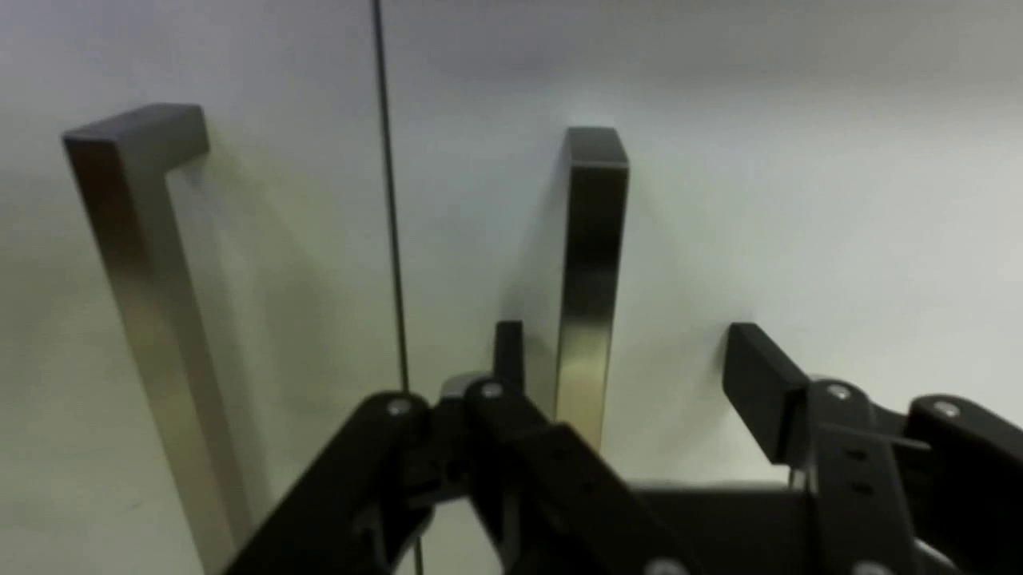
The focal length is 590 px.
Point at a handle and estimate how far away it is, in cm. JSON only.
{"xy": [598, 170], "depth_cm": 12.0}
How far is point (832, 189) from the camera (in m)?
0.148
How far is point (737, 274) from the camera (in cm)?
16.0
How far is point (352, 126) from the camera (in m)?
0.145
